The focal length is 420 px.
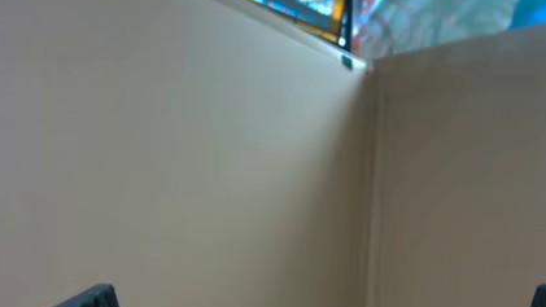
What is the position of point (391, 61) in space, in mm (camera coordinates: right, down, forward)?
(335, -261, 1159)

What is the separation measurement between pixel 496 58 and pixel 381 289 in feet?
2.163

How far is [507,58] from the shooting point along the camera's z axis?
92.6 cm

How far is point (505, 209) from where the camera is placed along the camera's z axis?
0.891 metres

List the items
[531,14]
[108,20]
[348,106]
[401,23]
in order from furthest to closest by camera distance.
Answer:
1. [401,23]
2. [531,14]
3. [348,106]
4. [108,20]

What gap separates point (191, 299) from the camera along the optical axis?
788mm

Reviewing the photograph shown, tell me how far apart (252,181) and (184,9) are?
0.354 m

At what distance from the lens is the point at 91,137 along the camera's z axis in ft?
2.217

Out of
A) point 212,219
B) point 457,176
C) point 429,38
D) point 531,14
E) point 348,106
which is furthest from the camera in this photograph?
point 429,38

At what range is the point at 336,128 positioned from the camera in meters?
1.076

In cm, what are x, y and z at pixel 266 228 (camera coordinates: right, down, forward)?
(-1.1, 16.2, 91.4)

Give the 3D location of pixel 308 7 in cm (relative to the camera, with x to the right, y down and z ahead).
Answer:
(28.8, -117.3, 336.4)

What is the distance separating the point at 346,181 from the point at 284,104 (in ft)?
0.967

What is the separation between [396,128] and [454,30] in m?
1.803

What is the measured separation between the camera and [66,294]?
65.1 centimetres

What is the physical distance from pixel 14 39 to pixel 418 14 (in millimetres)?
2677

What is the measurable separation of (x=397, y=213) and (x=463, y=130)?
0.278 meters

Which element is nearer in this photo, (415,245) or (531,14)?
(415,245)

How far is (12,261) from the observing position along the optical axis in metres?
0.607

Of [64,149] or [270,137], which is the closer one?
[64,149]

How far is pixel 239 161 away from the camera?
2.842 feet

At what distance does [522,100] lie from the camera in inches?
35.13

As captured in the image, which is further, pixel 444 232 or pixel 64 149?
pixel 444 232
